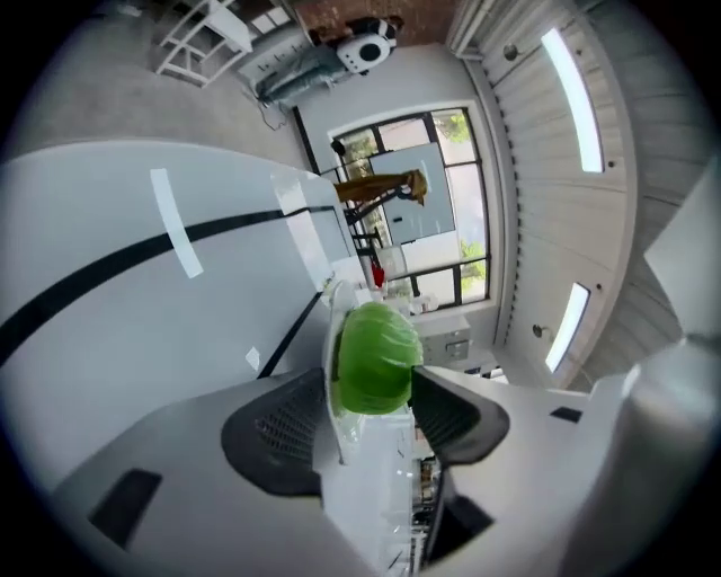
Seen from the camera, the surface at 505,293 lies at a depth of 2.5m.
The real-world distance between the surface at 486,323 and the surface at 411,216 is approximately 2.7m.
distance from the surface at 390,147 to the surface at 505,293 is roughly 3.1m
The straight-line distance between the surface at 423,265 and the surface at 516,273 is 1.7m.
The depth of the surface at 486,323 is 3.0m.
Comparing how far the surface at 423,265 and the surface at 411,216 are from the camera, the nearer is the surface at 411,216.
